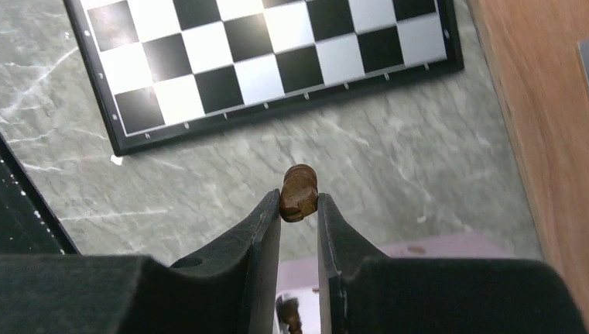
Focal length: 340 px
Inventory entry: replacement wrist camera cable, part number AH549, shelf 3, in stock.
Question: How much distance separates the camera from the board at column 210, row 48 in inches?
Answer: 9.9

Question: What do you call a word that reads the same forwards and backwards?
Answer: A palindrome

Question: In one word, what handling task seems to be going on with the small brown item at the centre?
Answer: Grasping

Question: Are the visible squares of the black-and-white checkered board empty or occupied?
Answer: The visible squares are empty.

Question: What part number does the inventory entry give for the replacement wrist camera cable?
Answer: The part number is AH549.

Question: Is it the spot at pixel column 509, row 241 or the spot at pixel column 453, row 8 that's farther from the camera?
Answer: spot at pixel column 509, row 241

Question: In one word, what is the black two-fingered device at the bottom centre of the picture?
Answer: Gripper

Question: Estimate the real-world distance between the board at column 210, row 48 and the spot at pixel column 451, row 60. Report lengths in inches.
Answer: 7.2

